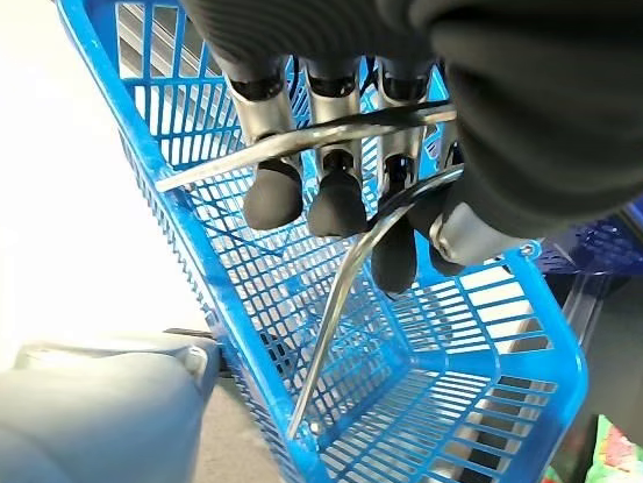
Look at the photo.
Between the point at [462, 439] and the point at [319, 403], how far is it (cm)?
~15.7 centimeters

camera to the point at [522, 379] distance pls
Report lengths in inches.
~15.0 inches

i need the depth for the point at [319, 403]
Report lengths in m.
~0.411 meters

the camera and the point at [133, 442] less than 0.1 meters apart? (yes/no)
No

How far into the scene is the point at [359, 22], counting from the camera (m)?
~0.075 meters

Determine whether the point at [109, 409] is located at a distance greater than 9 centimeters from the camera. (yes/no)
Yes

